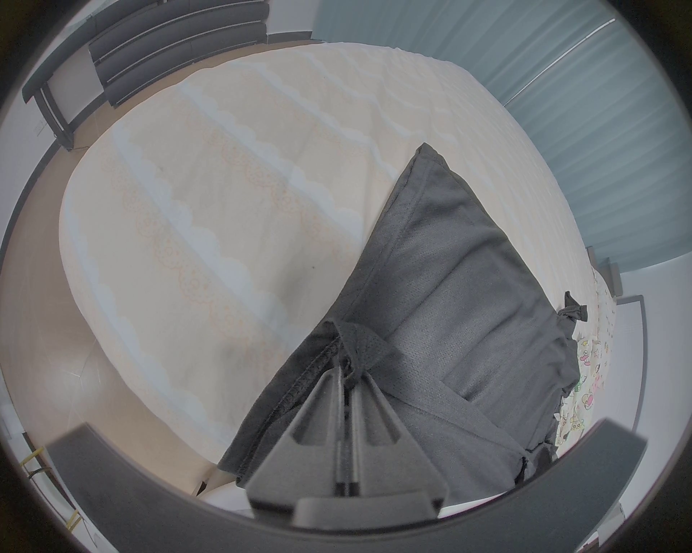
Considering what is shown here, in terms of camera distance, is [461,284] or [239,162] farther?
[461,284]

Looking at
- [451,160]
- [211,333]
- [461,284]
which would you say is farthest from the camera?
[451,160]

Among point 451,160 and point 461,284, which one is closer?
point 461,284

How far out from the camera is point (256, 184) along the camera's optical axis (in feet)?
0.373

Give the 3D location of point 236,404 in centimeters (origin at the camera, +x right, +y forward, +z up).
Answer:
(-6.0, 8.1, -7.0)

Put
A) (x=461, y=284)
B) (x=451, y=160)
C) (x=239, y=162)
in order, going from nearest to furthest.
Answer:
1. (x=239, y=162)
2. (x=461, y=284)
3. (x=451, y=160)

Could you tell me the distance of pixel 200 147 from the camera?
0.103 m

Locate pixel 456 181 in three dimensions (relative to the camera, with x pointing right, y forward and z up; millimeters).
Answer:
(105, 151, 91)

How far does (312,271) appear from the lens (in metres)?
0.114

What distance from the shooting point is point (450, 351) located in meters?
0.122

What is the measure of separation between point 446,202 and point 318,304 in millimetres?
133

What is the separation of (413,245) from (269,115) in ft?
0.553

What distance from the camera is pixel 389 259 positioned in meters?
0.120

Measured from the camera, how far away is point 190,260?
9.2 cm

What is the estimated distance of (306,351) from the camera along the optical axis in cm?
9.7

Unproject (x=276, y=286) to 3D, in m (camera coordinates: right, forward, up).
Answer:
(-0.040, 0.106, -0.005)

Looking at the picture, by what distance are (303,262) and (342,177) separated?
0.076 m

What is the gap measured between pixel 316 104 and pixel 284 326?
208mm

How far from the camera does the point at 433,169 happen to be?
142 mm

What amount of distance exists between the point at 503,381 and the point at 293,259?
21.5cm

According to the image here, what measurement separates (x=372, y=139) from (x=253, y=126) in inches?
4.32

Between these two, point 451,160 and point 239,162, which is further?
point 451,160

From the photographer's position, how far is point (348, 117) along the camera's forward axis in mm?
156
